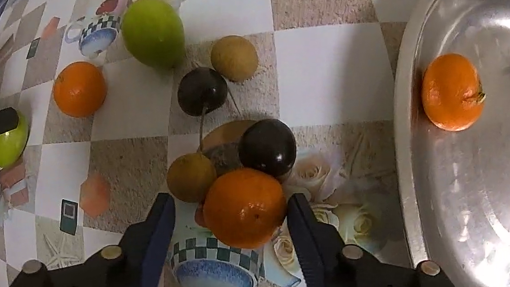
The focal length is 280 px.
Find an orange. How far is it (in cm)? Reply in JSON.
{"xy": [243, 208], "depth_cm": 10.9}
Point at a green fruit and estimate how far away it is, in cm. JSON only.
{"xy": [153, 32], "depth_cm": 14.7}
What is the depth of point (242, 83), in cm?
15.5
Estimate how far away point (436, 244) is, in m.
0.094
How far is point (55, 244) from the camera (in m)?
0.168
